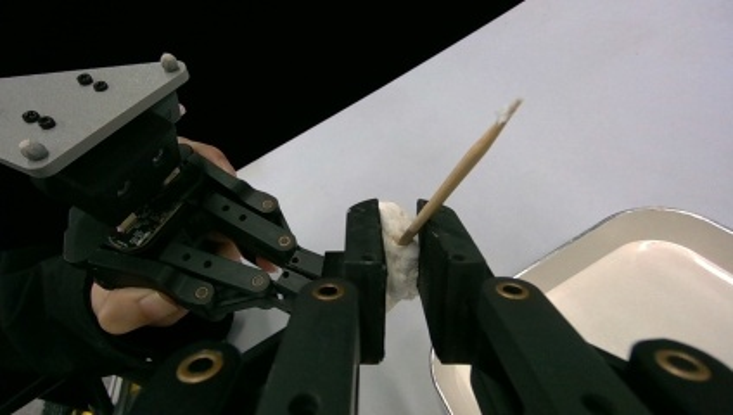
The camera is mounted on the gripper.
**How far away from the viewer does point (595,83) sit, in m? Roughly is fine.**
0.30 metres

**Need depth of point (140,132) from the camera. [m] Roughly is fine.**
0.14 metres

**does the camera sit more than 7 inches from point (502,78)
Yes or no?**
Yes

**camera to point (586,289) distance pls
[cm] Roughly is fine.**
19 centimetres

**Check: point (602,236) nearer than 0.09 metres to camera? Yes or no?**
No

